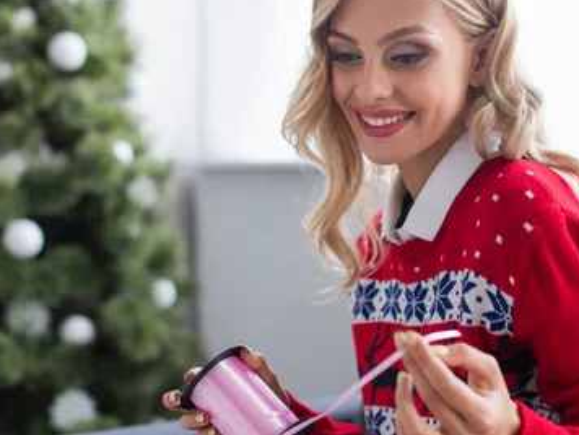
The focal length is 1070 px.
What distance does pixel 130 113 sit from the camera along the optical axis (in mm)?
2553

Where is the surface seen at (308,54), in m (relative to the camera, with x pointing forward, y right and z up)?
(1.27, 0.02, 0.19)

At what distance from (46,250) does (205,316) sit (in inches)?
27.1

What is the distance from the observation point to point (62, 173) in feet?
7.89

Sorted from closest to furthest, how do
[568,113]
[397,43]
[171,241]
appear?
1. [397,43]
2. [568,113]
3. [171,241]

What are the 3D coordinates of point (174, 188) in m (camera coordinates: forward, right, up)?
(3.06, -0.33, 0.08)

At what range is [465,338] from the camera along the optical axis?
1.11 metres

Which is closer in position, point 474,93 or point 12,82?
point 474,93

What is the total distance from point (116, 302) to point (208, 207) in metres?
0.64

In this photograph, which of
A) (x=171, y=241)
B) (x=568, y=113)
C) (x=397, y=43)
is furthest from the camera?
(x=171, y=241)

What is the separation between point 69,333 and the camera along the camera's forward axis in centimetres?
242

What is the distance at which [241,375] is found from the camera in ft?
3.79

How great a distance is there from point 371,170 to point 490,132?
0.98 feet

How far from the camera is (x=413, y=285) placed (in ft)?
4.06

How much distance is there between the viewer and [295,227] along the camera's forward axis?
275 cm

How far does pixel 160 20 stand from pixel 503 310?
2205 mm

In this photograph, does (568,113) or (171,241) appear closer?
(568,113)

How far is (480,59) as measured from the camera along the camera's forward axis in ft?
3.87

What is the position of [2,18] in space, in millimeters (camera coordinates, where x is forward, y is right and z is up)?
(2363, -633, 438)

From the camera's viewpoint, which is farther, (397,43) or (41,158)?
(41,158)

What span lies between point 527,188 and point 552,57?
1.17 metres

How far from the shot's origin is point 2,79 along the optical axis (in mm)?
2394

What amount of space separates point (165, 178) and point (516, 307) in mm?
1660
